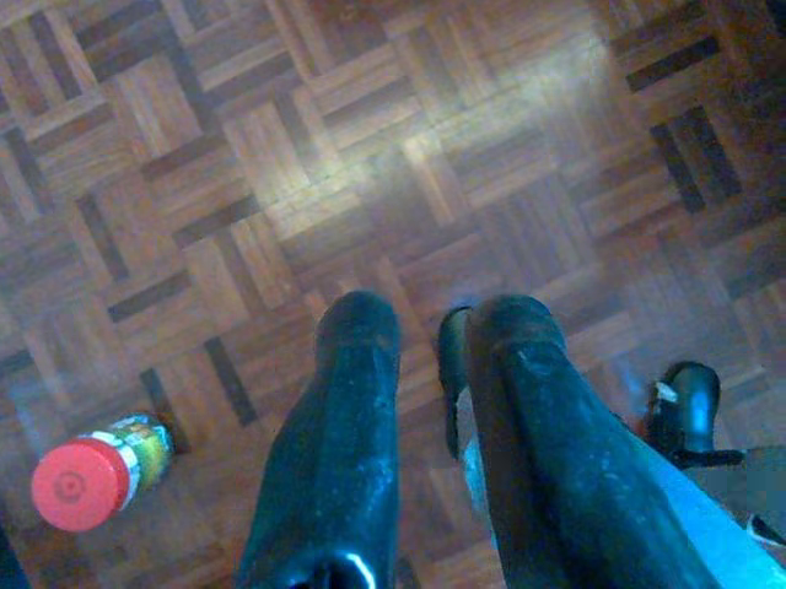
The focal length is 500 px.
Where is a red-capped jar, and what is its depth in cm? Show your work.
Pixel: (98, 471)
Edge pixels: (85, 433), (123, 509)
Span in pixels = sqrt((123 - 85)^2 + (509 - 433)^2) = 85 px
Physical span ≈ 9.8 cm
Depth = focal length * physical span / span in pixels = 500 * 9.8 / 85 = 57.6 cm
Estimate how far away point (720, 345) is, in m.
0.648
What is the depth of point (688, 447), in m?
0.597
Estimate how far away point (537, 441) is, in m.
0.061
